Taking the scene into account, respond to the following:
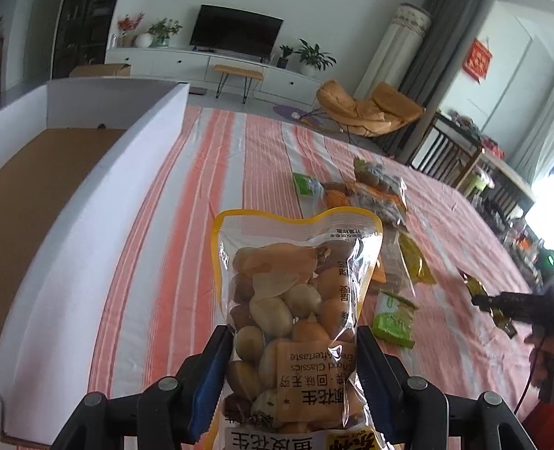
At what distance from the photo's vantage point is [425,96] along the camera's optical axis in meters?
2.159

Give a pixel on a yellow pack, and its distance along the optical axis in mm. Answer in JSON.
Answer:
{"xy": [414, 257], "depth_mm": 345}

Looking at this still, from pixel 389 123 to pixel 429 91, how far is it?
3.023 ft

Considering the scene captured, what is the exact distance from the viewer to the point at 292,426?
0.074 metres

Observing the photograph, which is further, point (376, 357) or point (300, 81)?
point (300, 81)

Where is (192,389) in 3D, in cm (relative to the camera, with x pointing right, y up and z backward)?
(-2.6, -4.8, -6.7)

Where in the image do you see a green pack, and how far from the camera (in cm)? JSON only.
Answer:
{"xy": [395, 318], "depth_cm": 25.8}

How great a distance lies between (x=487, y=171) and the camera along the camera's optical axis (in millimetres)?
2415

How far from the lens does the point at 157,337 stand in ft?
0.621

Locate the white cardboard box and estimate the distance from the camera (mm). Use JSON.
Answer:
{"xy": [83, 207], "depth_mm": 136}

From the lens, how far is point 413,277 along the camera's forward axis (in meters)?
0.325

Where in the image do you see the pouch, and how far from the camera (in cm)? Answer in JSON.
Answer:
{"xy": [479, 289], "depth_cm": 35.0}

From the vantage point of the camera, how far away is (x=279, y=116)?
2.386m

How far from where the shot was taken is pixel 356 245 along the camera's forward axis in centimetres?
11.7

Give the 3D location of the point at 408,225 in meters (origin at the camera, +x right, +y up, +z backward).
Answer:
(0.248, 0.006, -0.469)

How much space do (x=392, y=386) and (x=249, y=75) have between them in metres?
2.697

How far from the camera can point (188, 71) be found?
232.3 centimetres

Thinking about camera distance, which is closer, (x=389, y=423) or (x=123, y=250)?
(x=389, y=423)

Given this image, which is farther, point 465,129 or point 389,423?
point 465,129

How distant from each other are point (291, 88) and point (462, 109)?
5.853ft

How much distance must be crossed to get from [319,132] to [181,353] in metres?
2.381
